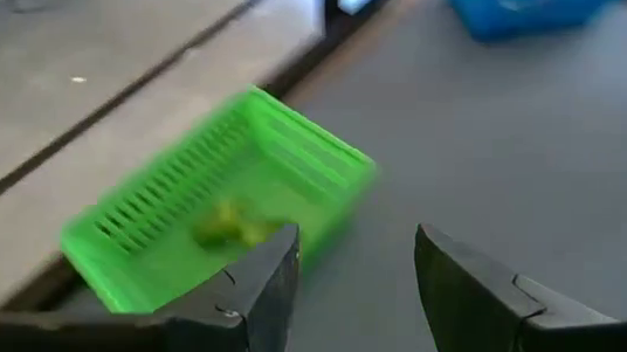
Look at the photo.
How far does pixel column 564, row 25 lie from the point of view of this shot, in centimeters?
About 35.0 cm.
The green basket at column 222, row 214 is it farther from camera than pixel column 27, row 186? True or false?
False
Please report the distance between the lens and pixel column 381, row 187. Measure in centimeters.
Its depth is about 27.4 cm.
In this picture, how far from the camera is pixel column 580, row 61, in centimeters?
Pixel column 580, row 61 sits about 32.3 cm away.
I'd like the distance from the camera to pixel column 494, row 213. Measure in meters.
Pixel column 494, row 213 sits about 0.253 m away.
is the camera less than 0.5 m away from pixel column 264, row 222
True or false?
True
